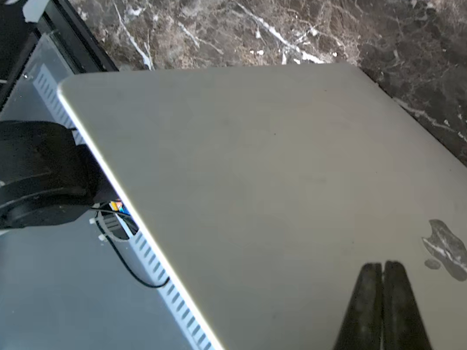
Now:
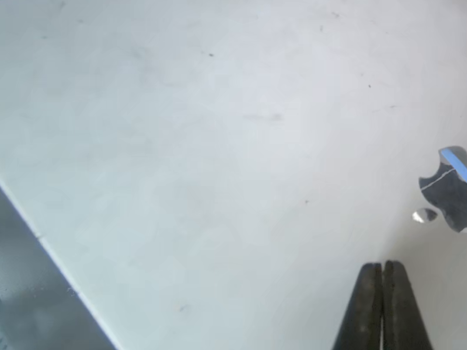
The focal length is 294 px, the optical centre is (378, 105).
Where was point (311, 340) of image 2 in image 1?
out of view
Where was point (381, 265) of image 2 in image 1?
on the gripper
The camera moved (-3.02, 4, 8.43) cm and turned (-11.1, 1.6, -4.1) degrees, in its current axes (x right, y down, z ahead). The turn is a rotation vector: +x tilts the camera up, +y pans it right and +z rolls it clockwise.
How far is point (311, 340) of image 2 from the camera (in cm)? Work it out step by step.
In image 1: out of view, so can't triangulate
Depth by eye ≈ 8.2 cm
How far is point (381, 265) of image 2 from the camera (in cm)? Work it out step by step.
In image 1: it moves with the camera, so can't triangulate
Depth by eye ≈ 9.1 cm
